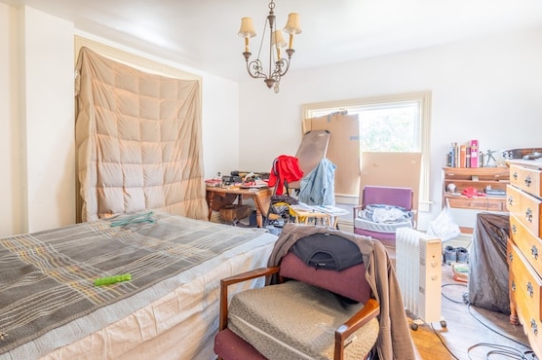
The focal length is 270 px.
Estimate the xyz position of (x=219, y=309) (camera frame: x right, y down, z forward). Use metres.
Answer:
(-0.25, 0.63, 1.29)

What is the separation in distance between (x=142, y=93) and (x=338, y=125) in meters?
2.67

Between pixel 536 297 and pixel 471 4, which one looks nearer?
pixel 536 297

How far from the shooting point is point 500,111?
316cm

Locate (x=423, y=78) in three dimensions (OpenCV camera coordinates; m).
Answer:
(1.98, -1.31, 3.56)

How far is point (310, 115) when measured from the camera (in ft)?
14.5

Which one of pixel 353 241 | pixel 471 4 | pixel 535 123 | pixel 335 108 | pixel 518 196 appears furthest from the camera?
pixel 335 108

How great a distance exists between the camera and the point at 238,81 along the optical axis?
499 centimetres

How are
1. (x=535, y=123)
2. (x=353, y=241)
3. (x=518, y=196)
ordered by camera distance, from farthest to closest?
(x=535, y=123)
(x=518, y=196)
(x=353, y=241)

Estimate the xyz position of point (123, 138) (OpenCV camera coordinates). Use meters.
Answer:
(-1.63, -0.45, 3.00)

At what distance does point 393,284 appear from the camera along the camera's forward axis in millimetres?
1123

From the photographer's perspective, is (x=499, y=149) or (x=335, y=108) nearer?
(x=499, y=149)

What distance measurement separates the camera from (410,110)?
12.2ft

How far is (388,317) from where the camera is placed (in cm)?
111

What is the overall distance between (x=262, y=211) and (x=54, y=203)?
2.29 meters

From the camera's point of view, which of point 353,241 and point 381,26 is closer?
point 353,241

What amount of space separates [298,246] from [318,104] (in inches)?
132

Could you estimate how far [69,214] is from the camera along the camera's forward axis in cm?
273

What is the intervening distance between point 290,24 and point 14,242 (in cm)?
235

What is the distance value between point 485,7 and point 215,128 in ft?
11.9

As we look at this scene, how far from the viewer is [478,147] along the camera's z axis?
318 centimetres

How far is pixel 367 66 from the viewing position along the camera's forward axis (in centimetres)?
389

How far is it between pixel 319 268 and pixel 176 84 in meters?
3.24
